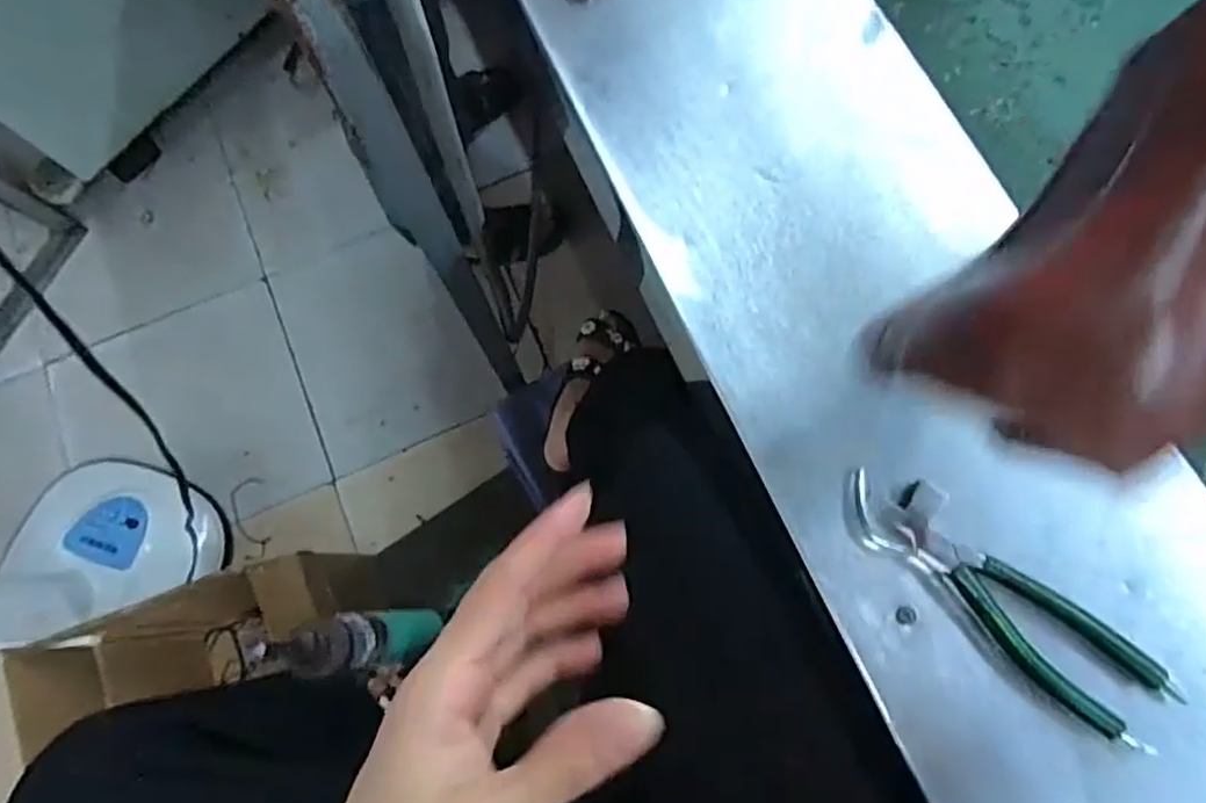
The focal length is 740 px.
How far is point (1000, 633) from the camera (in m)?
0.403
